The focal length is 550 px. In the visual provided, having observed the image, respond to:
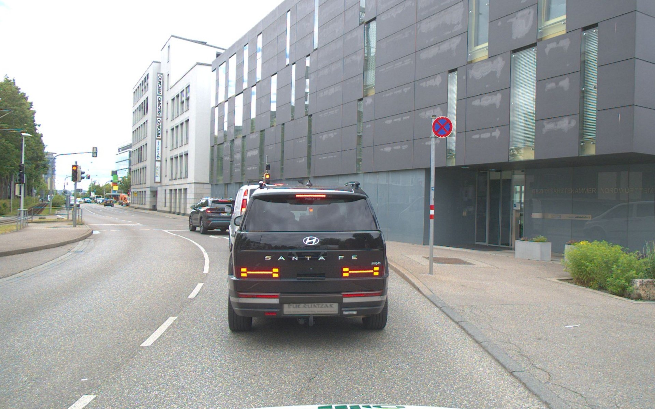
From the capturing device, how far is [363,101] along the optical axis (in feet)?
82.1

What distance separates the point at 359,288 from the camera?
19.1 feet

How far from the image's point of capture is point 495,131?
56.3 ft

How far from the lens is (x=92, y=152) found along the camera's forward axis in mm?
55763

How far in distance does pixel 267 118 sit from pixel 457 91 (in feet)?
61.9

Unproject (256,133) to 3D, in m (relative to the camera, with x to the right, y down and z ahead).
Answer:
(-5.24, -4.46, 37.94)

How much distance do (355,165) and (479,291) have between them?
53.7 ft

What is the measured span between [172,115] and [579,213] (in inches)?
2238

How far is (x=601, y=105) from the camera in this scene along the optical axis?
13849 millimetres

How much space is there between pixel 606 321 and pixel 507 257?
9.11 metres

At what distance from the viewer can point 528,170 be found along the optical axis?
776 inches

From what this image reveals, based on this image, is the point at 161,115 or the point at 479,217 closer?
the point at 479,217

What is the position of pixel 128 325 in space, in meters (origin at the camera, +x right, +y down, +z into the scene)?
(-2.57, 1.48, 6.91)

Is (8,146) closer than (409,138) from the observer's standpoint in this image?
No

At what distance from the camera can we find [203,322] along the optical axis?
7151 mm

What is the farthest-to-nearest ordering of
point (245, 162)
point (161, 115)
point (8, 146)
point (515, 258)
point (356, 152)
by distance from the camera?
point (161, 115) → point (8, 146) → point (245, 162) → point (356, 152) → point (515, 258)

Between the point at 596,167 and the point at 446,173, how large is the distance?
17.7 feet

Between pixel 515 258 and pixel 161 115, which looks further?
pixel 161 115

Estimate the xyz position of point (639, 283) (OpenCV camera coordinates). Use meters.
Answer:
(5.26, 1.34, 9.47)

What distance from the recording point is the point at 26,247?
55.9 ft

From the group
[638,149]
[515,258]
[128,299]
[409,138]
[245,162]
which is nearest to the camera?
[128,299]

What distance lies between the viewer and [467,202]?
21.6 metres

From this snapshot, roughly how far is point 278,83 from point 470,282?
26.2 meters
